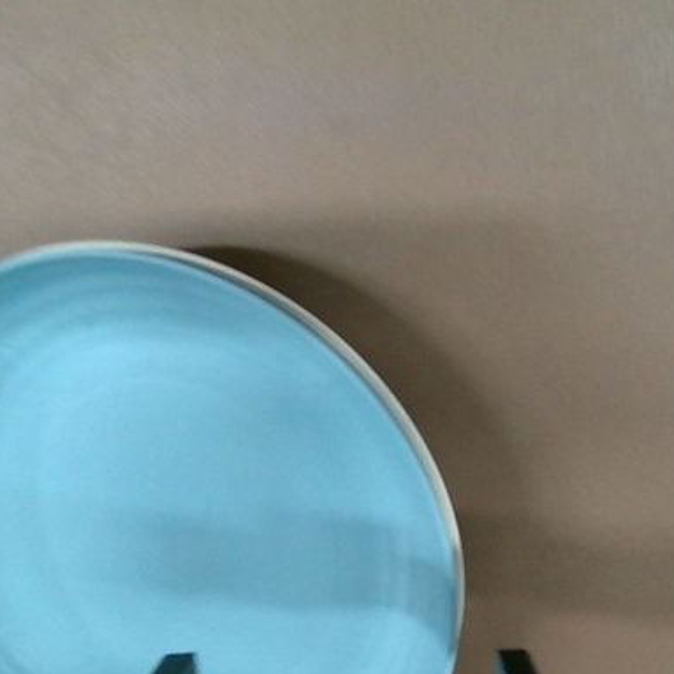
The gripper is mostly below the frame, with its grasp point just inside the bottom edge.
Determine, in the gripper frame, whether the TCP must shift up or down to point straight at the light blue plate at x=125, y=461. Go up.
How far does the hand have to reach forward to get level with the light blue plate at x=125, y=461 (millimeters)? About 52 mm.
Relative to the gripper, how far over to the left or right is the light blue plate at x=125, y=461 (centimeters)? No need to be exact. Around 7 cm to the left.
